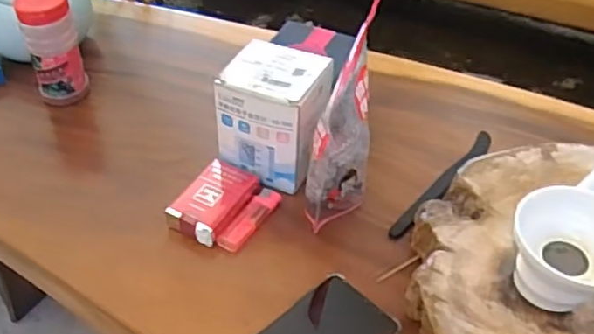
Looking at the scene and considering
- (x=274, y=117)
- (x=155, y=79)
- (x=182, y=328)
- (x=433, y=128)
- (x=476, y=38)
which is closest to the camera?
(x=182, y=328)

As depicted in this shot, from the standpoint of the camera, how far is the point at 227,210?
1.869 ft

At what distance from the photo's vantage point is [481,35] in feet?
3.103

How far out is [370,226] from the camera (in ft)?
1.893

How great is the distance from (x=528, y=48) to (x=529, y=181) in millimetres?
422

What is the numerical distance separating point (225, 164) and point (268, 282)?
0.140 m

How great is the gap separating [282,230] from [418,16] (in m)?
0.514

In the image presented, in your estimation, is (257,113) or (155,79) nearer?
(257,113)

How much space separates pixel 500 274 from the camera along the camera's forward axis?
48.9 centimetres

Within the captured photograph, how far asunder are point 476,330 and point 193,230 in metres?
0.254

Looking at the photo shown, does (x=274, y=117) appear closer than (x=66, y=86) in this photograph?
Yes

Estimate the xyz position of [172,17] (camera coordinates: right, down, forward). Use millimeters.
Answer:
(-179, -214, 879)

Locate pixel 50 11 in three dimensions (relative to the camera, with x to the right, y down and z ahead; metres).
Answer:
(-0.266, -0.167, 0.645)

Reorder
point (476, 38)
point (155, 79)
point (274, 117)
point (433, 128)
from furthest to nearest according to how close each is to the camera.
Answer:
point (476, 38) → point (155, 79) → point (433, 128) → point (274, 117)

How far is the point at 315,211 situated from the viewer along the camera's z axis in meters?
0.553

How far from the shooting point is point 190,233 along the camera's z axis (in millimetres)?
563

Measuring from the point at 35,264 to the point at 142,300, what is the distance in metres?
0.113

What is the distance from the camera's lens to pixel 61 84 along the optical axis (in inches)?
27.19

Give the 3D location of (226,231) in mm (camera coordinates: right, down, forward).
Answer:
(-65, 59, 559)

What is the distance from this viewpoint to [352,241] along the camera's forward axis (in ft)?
1.860

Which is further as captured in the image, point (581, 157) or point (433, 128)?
point (433, 128)

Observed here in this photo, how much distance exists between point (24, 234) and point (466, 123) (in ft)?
1.510

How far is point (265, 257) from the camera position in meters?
0.557
